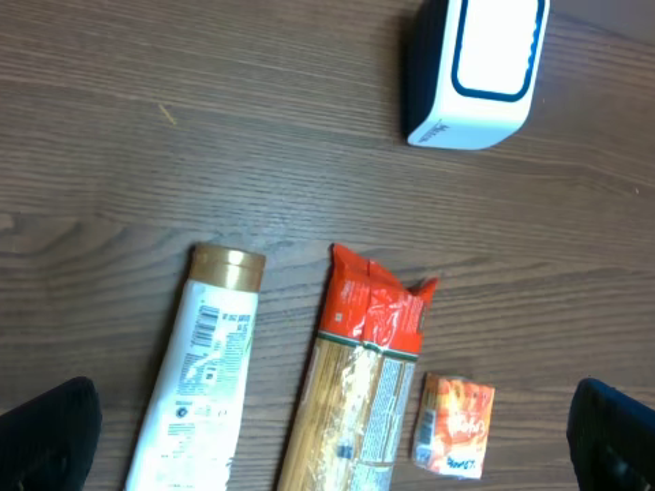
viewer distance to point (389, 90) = 384 millimeters
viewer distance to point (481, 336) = 401 millimeters
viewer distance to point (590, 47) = 468 millimeters
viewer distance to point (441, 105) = 328 millimeters
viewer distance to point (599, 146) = 465 millimeters
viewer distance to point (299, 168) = 353 millimeters
